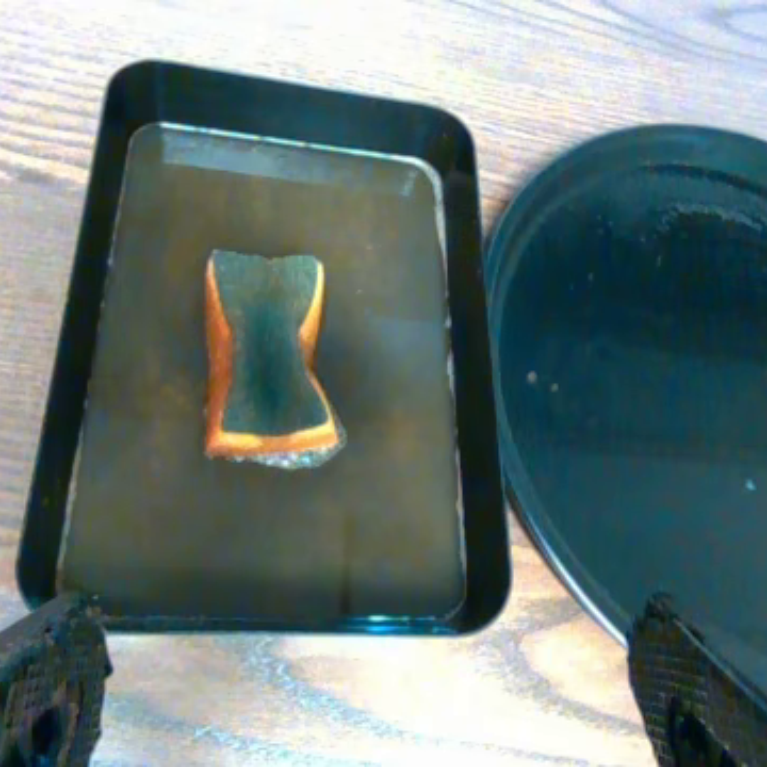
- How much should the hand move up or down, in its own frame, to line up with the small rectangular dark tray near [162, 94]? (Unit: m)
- Up by 0.050 meters
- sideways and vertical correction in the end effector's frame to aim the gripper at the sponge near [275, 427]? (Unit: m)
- Left by 0.041 meters, then down by 0.074 meters
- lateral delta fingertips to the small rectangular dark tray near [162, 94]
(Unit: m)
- Left by 0.109 meters
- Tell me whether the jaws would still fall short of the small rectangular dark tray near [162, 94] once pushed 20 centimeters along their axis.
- Yes
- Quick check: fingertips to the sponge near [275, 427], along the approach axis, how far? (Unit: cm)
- 18.6 centimeters
